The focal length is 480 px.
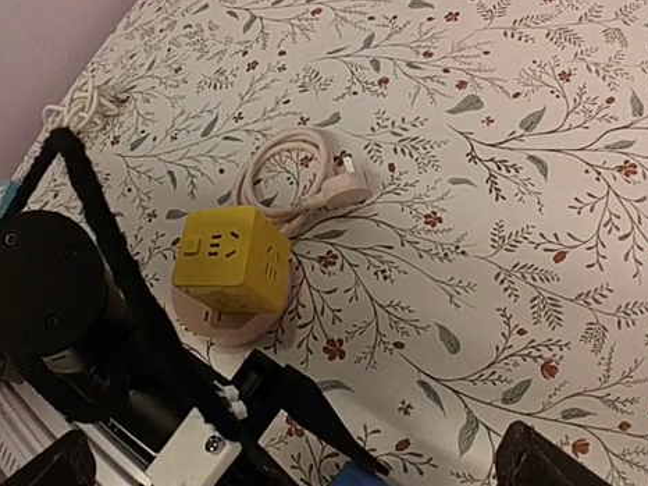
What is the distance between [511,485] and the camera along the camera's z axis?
0.296ft

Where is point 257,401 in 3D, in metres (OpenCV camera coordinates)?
(-0.031, 0.076, 0.218)

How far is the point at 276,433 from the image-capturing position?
332 millimetres

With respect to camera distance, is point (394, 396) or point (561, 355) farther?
point (394, 396)

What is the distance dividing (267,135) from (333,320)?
0.209m

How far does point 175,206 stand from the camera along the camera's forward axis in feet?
1.545

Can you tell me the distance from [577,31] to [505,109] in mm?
124

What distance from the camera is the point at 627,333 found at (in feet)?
0.888

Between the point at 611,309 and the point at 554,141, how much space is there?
0.143 meters

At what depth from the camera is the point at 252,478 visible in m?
0.145

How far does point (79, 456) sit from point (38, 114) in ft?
2.676

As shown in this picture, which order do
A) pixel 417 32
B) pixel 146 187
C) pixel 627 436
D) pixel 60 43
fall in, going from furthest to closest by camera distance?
pixel 60 43, pixel 146 187, pixel 417 32, pixel 627 436

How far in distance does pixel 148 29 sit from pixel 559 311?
2.311 ft

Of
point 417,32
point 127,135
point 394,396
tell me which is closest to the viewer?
point 394,396

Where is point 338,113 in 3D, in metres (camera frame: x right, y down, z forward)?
(0.015, -0.123, 0.443)

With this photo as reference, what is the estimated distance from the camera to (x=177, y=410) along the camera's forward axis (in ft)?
0.684

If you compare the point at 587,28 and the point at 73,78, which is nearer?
the point at 587,28

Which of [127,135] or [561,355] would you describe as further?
[127,135]

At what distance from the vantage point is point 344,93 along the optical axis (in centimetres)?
45.1

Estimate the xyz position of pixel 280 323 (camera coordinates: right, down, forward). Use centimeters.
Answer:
(-3.4, 6.4, 37.2)

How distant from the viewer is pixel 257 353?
22.7 cm

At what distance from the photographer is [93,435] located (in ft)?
1.271

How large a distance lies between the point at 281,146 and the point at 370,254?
0.148 meters
